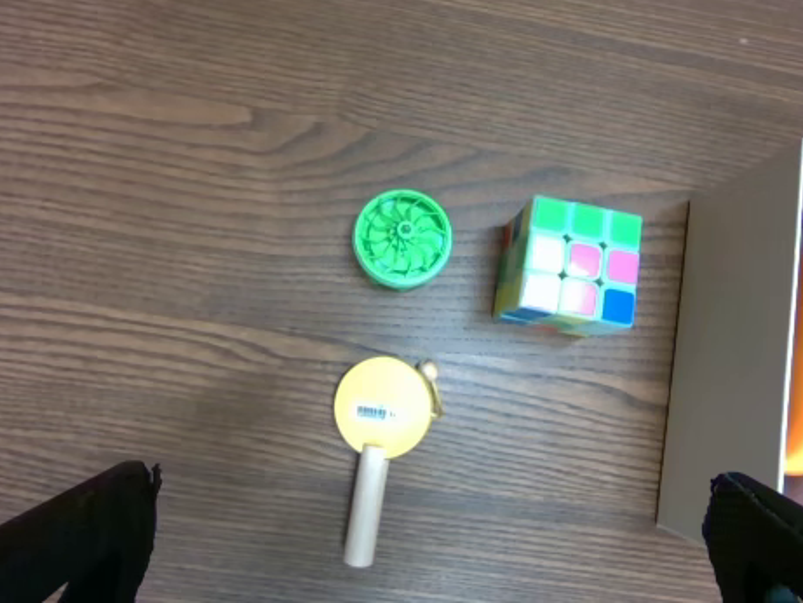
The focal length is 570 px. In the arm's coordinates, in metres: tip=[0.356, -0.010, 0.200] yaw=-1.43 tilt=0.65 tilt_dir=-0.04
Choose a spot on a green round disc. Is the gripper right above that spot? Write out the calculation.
Green round disc: pixel (403, 227)
Spot straight below the gripper: (378, 428)
Offset right in the picture ~ 0.009 m
Offset up in the picture ~ 0.102 m
Picture right, in the arm's axes = (cos(yaw), sin(yaw)) = (cos(-1.43), sin(-1.43)) = (0.140, -0.990)
Picture up, in the arm's axes = (-sin(yaw), cos(yaw)) = (0.990, 0.140)
Move = offset right * picture right + offset up * picture up = 0.009 * (0.140, -0.990) + 0.102 * (0.990, 0.140) = (0.102, 0.005) m
New position = tip + move = (0.356, -0.010) + (0.102, 0.005) = (0.458, -0.005) m
Length of the move = sqrt(0.102**2 + 0.005**2) = 0.102 m
Lined up (within 0.02 m)? 0.102 >= 0.02, so no
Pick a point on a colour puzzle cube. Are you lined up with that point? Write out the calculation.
Colour puzzle cube: pixel (573, 243)
Spot straight below the gripper: (378, 428)
Offset right in the picture ~ 0.088 m
Offset up in the picture ~ 0.087 m
Picture right, in the arm's axes = (cos(yaw), sin(yaw)) = (cos(-1.43), sin(-1.43)) = (0.140, -0.990)
Picture up, in the arm's axes = (-sin(yaw), cos(yaw)) = (0.990, 0.140)
Move = offset right * picture right + offset up * picture up = 0.088 * (0.140, -0.990) + 0.087 * (0.990, 0.140) = (0.098, -0.075) m
New position = tip + move = (0.356, -0.010) + (0.098, -0.075) = (0.454, -0.085) m
Length of the move = sqrt(0.098**2 + (-0.075)**2) = 0.123 m
Lined up (within 0.02 m)? 0.123 >= 0.02, so no
